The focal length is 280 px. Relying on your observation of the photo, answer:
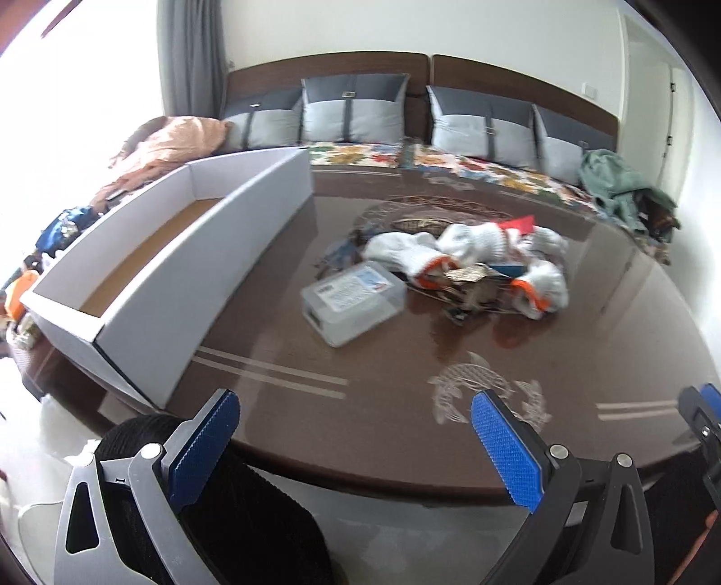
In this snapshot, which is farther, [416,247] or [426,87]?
[426,87]

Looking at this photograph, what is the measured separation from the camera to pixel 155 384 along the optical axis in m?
0.193

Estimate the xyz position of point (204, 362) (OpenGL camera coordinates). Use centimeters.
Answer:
(-14.7, -4.9, -24.4)

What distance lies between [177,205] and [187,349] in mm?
451

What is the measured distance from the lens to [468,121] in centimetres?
104.2

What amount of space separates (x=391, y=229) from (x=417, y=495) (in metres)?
0.362

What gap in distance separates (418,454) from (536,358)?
161 millimetres

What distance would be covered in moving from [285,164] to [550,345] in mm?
447

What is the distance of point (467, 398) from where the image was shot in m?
0.214

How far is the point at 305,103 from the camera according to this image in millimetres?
1203

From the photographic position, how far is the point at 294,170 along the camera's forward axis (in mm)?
426

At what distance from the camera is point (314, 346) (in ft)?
0.848

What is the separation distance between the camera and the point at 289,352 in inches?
9.98

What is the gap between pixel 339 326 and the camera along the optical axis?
24.3cm

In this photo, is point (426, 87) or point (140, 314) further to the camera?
point (426, 87)

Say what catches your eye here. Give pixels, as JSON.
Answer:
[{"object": "clear plastic box", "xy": [353, 300]}]

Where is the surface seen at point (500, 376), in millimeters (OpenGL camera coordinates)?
(136, -59, -227)

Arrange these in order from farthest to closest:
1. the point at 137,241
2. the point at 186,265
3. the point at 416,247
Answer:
the point at 137,241 > the point at 416,247 > the point at 186,265
